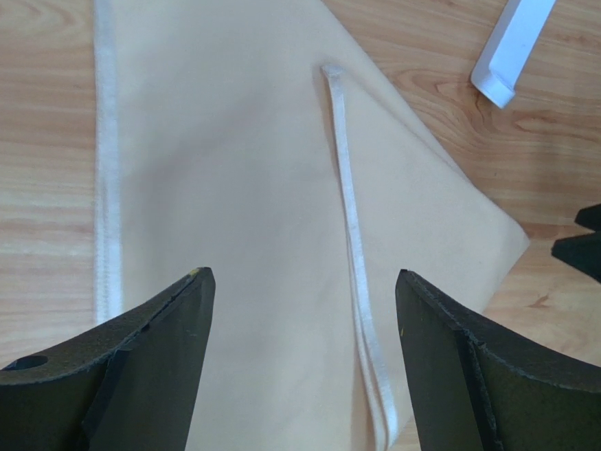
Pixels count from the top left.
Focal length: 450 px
camera-to-spot at [7, 130] distance	10.0 inches.
Distance (the spot at [550, 103], the spot at [580, 100])	1.4 inches.
the spot at [218, 374] distance from viewpoint	11.7 inches.
depth margin the spot at [550, 103] over the spot at [213, 33]	3.9 inches.
estimated 3D distance, the spot at [310, 192] to the spot at [7, 130]	7.4 inches.
